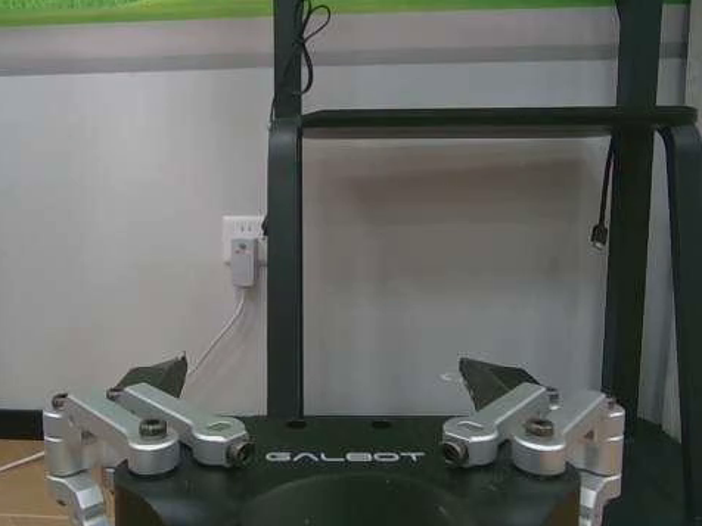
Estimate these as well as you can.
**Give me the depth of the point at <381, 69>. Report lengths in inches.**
Looks like 38.4 inches.

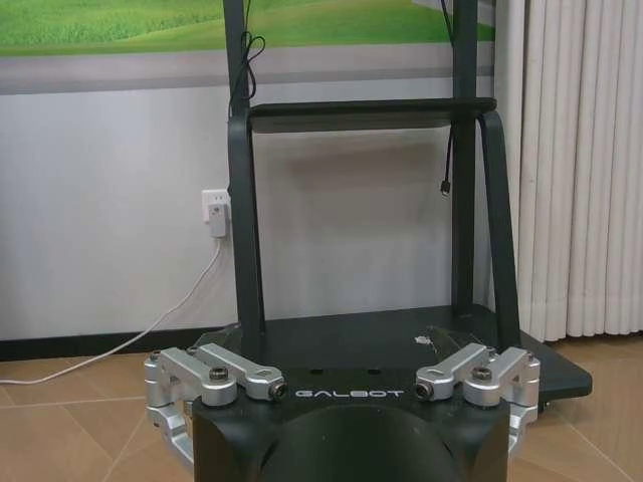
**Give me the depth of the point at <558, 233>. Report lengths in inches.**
Looks like 36.9 inches.

